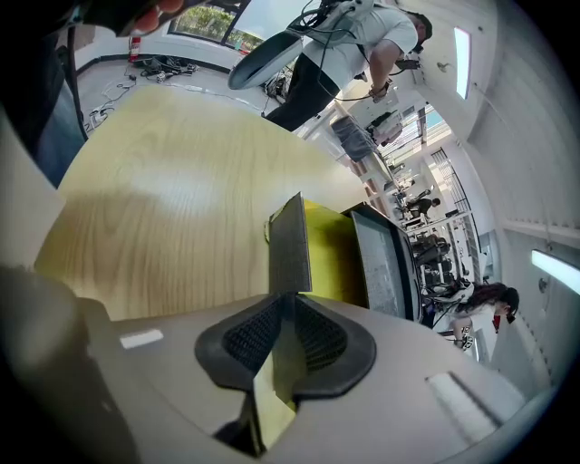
**Is the spot at (323,340) nearer than 40 mm to the camera or not? Yes or no?**
No

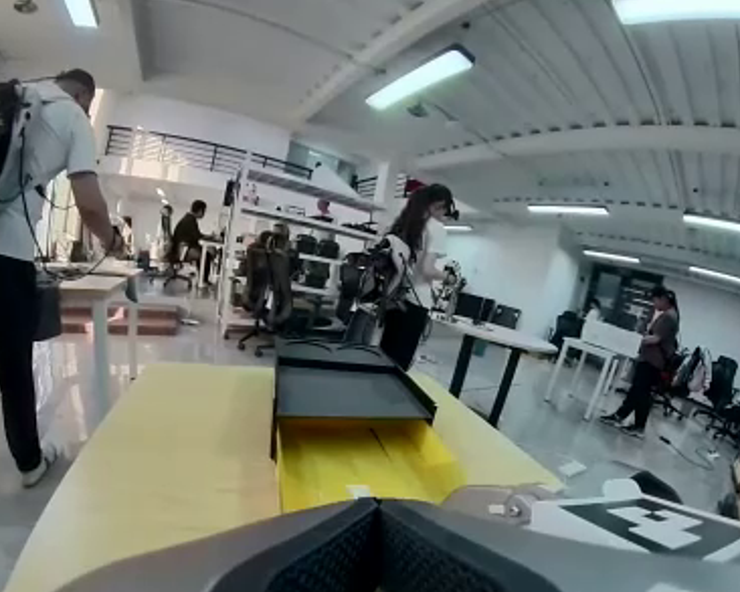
**Is the spot at (563,572) nearer than 30 mm to the camera or not? Yes or no?**
No

